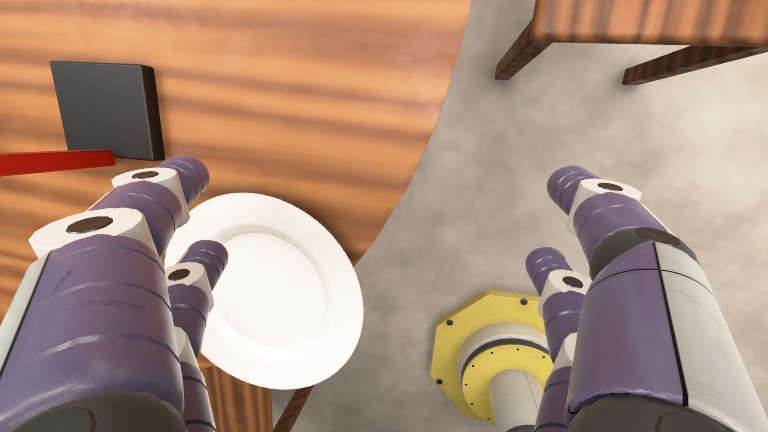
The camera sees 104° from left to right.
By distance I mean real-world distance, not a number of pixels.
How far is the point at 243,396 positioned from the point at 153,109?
825mm

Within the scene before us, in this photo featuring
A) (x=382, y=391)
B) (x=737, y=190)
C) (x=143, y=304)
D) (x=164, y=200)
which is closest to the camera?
(x=143, y=304)

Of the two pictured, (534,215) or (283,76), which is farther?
(534,215)

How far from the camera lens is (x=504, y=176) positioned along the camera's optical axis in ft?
3.35

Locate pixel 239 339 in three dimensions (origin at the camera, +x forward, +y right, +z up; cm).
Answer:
(43.4, -20.6, -17.6)

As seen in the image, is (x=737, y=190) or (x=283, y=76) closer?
(x=283, y=76)

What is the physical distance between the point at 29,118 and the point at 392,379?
1.34m

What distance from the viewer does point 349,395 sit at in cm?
138.5

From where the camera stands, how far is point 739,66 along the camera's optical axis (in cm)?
83.7

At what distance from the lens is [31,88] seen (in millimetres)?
399

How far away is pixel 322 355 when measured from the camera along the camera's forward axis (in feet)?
1.32

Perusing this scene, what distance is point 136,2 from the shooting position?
34.4 centimetres

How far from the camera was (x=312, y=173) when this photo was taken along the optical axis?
1.171 ft

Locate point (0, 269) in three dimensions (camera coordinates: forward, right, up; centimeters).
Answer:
(50.0, -63.1, -8.8)

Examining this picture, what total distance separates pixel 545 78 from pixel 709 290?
1.04 m

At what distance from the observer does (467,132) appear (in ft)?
3.31

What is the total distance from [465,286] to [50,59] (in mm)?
1153

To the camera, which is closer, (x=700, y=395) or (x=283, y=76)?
(x=700, y=395)

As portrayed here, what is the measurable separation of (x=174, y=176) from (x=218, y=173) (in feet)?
0.85

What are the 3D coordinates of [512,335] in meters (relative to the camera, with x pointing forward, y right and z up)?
(1.034, 0.437, -0.407)

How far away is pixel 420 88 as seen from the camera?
0.31 meters

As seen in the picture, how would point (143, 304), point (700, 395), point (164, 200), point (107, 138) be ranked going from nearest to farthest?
point (700, 395), point (143, 304), point (164, 200), point (107, 138)
